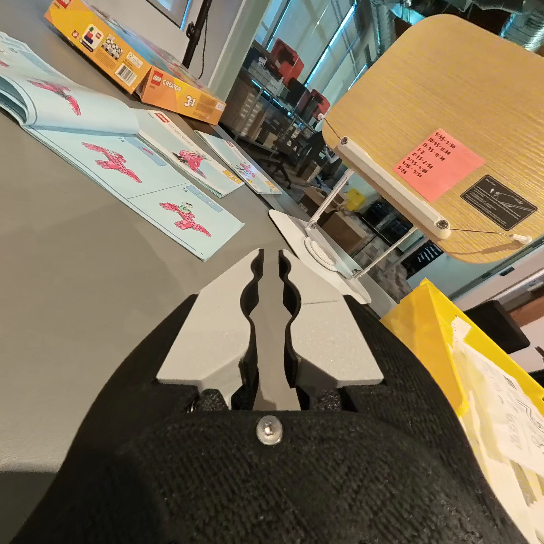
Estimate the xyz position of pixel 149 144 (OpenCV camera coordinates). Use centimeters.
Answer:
(-17.4, -18.0, 32.4)

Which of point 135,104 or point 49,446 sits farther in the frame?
point 135,104

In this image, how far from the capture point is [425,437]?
0.052 m

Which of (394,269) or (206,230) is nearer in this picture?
(206,230)

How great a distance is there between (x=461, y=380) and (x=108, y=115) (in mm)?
464

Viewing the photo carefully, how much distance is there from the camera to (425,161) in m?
0.327

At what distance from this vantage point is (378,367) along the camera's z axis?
0.220ft

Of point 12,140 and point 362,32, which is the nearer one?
point 12,140

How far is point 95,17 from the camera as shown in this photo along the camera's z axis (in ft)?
1.227

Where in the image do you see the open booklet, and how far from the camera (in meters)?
[132, 176], 0.250 meters

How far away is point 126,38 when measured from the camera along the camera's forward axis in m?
0.395

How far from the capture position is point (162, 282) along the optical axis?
0.603ft

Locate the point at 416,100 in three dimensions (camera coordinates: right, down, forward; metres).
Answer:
(0.215, -0.254, 0.338)

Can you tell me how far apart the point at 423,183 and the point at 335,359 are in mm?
358

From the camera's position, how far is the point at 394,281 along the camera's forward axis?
12.581 feet

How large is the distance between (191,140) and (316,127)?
5454mm

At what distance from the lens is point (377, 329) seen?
0.080m

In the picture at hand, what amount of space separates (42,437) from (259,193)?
44.7cm
